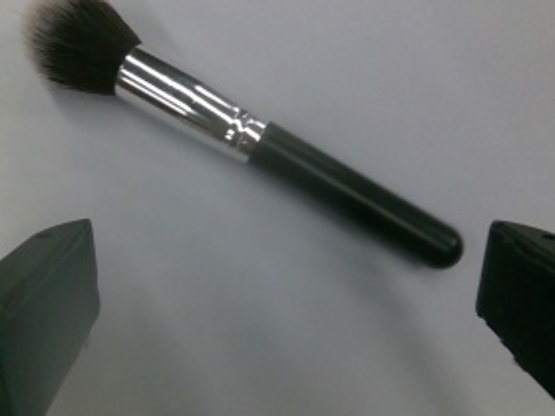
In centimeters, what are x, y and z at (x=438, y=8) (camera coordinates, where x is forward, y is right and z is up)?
(16.3, 5.9, 7.3)

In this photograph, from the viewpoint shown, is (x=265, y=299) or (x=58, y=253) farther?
(x=265, y=299)

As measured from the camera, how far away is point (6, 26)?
0.152 meters

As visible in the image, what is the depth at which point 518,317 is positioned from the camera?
88mm

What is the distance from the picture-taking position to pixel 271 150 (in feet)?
0.464

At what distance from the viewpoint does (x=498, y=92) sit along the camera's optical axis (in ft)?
0.537

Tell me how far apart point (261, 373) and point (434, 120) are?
111 millimetres

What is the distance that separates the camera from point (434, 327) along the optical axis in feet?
0.522

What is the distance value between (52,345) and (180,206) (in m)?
0.085

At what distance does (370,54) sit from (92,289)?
0.412 ft

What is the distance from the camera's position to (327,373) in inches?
6.14

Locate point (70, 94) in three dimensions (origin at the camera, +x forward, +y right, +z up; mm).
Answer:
(153, -76, 41)

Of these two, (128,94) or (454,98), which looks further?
(454,98)

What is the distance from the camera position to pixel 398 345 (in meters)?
0.158

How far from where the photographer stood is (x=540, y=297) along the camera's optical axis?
8.1 centimetres

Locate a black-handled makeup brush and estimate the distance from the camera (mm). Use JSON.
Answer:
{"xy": [245, 130], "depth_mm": 141}

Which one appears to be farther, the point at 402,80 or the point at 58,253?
the point at 402,80

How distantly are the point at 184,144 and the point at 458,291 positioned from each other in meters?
0.113
